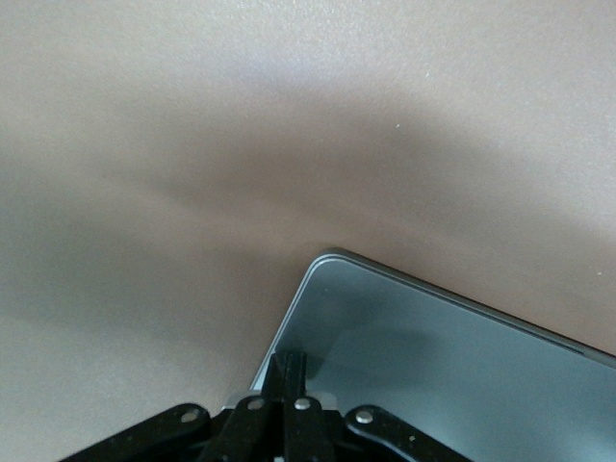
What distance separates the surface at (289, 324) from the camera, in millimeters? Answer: 157 millimeters
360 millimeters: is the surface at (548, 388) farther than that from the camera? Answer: no
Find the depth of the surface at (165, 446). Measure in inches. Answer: 3.9 inches
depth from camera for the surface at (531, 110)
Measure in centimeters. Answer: 12.5 centimeters
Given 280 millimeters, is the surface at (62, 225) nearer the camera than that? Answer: yes
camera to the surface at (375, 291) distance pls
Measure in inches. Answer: 5.9 inches
